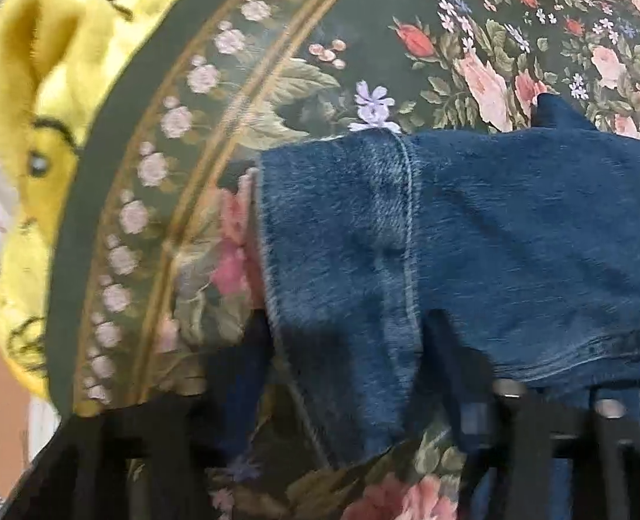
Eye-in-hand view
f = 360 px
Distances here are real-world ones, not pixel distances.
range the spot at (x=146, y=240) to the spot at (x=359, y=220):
8cm
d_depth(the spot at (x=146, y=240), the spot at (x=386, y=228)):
2cm
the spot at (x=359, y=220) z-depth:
10cm
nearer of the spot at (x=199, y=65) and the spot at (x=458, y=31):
The spot at (x=199, y=65)
